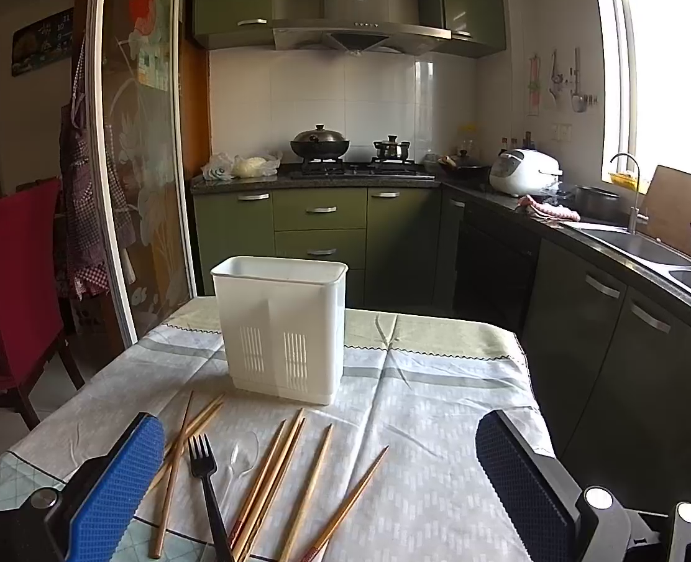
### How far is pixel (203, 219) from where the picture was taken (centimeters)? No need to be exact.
183

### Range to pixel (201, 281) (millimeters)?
1944

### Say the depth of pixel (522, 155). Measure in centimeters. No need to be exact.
150

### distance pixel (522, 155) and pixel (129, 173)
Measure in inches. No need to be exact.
61

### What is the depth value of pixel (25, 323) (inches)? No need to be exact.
35

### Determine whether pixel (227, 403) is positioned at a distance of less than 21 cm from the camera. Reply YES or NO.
NO

